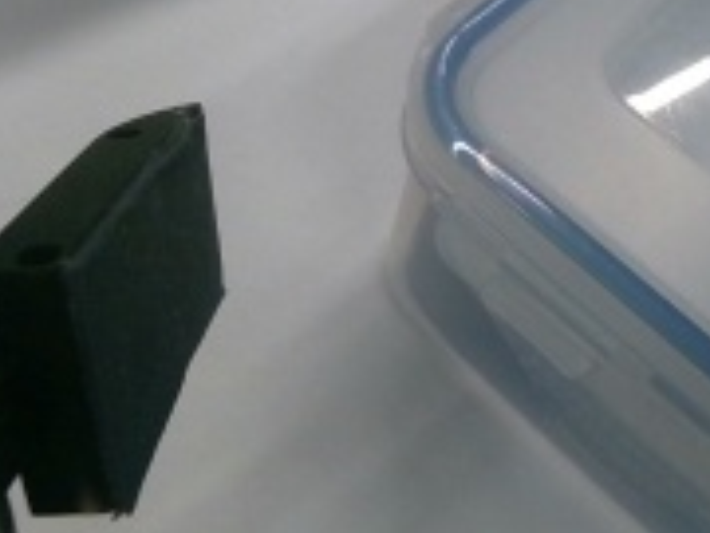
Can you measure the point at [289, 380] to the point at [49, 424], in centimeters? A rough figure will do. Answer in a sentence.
The estimated distance from the point at [49, 424] to the point at [289, 380] is 9 cm.

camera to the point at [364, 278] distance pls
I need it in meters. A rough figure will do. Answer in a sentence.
The point at [364, 278] is at a depth of 0.18 m.

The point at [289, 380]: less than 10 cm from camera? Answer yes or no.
No

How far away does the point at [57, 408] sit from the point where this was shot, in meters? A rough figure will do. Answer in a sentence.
The point at [57, 408] appears at a camera distance of 0.08 m.

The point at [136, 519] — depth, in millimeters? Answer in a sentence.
The distance from the camera to the point at [136, 519] is 155 mm.

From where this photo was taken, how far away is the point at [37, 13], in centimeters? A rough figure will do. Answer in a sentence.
From where the picture was taken, the point at [37, 13] is about 20 cm away.

